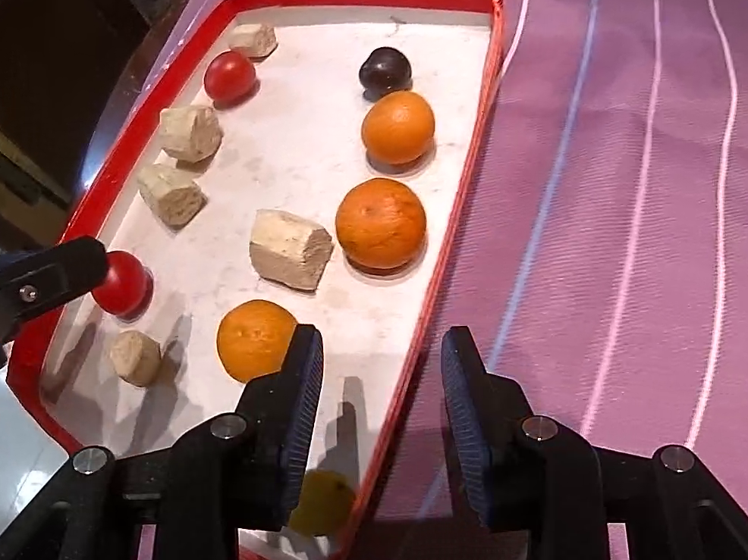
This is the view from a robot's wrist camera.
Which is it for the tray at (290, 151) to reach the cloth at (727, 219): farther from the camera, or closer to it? Closer
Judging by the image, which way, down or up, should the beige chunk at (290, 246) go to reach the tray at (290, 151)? Up
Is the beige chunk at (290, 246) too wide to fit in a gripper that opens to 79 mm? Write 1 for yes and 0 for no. 0
